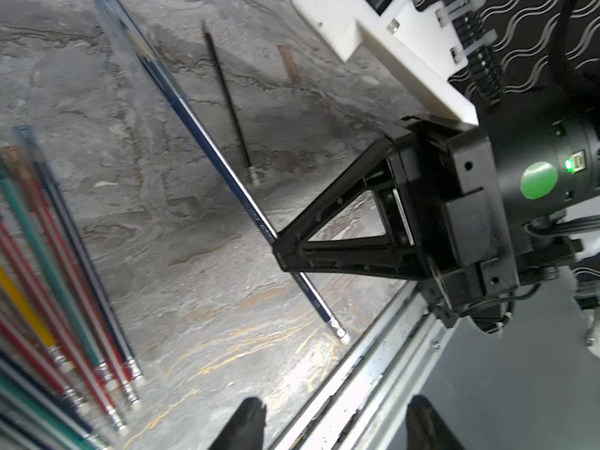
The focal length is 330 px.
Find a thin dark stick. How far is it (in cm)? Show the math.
Pixel: (211, 45)
Opposite edges: (204, 24), (255, 183)
Size in the image = sqrt((255 - 204)^2 + (183 - 24)^2) = 167 px
Physical size ≈ 17.9 cm
Distance = focal length * physical size / size in the image = 330 * 17.9 / 167 = 35.4 cm
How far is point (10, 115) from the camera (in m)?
0.238
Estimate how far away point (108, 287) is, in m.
0.239
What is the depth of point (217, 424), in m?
0.252
